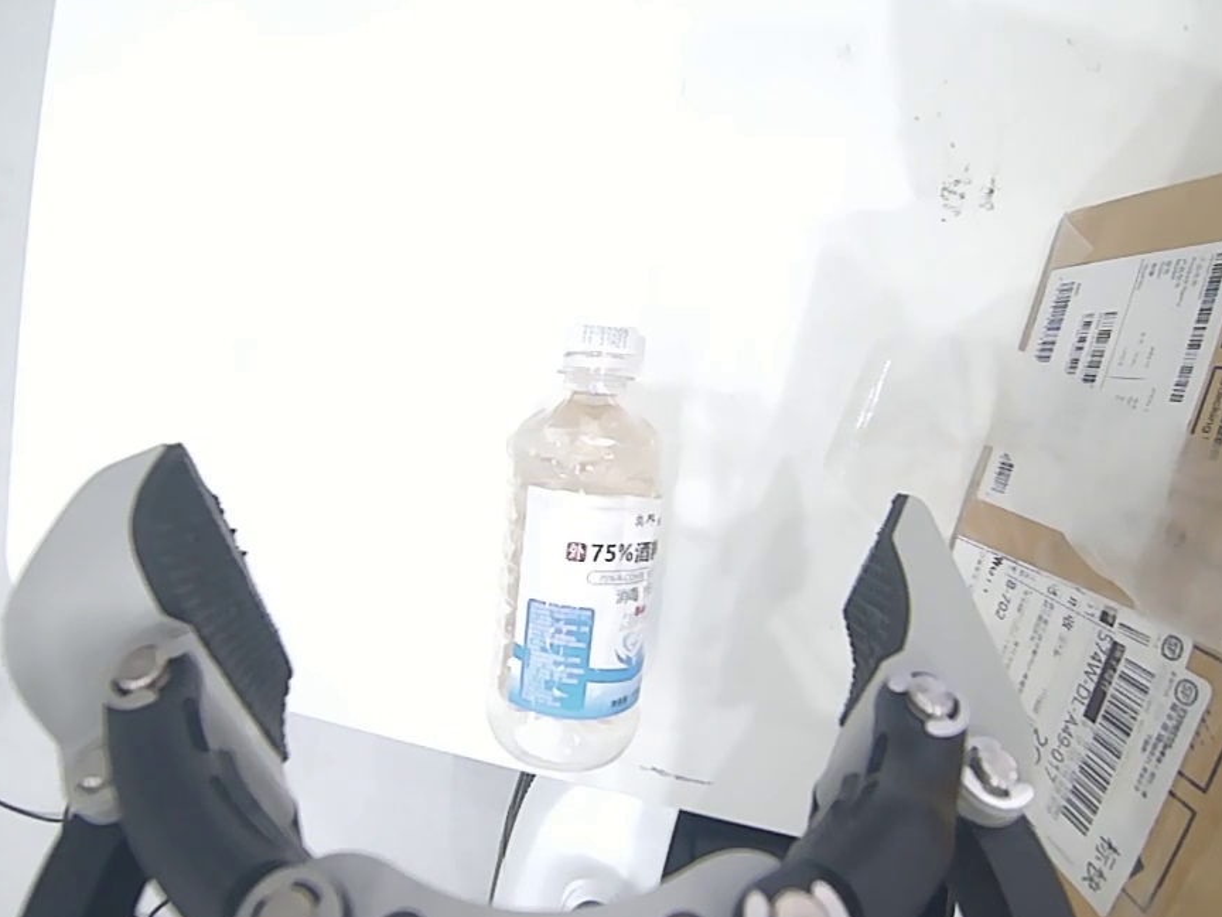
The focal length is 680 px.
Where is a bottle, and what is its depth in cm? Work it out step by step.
Location: (583, 460)
Opposite edges: (563, 769), (597, 325)
Size in the image = sqrt((597 - 563)^2 + (769 - 325)^2) = 445 px
Physical size ≈ 17.8 cm
Depth = focal length * physical size / size in the image = 680 * 17.8 / 445 = 27.2 cm
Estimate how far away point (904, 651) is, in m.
0.099
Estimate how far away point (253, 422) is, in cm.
32.1
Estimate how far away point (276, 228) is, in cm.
30.3
